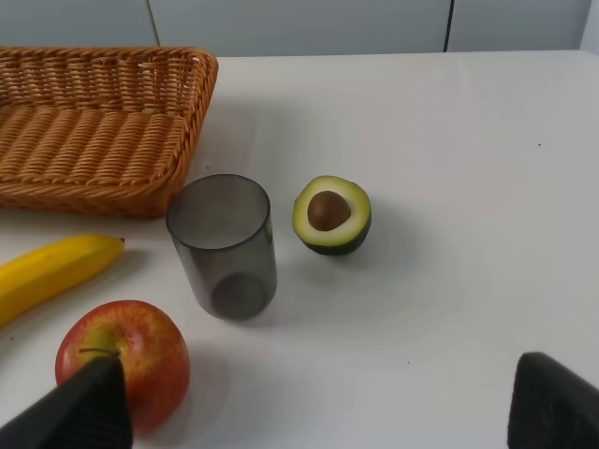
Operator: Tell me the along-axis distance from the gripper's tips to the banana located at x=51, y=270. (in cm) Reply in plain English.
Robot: Counting only the direction the gripper points, the banana located at x=51, y=270 is ahead of the jaw tips by 29.0 centimetres.
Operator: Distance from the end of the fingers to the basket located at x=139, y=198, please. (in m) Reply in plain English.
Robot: Straight-line range from the fingertips to the basket located at x=139, y=198: 0.381 metres.
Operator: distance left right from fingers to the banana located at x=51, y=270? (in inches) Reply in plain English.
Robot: For the fingers to line up with the banana located at x=51, y=270, the hand should shift 7.5 inches to the left.
